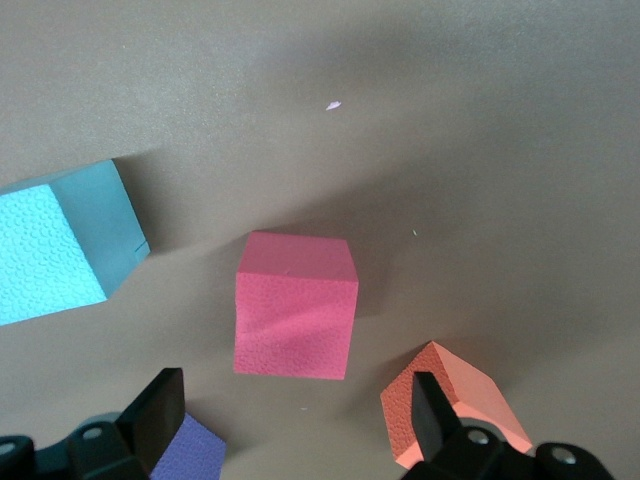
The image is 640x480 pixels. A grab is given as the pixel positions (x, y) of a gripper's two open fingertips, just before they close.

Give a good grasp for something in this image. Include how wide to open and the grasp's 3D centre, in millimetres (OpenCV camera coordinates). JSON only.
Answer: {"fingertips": [[223, 294], [364, 305]], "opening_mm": 82, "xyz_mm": [-16, 32, 224]}

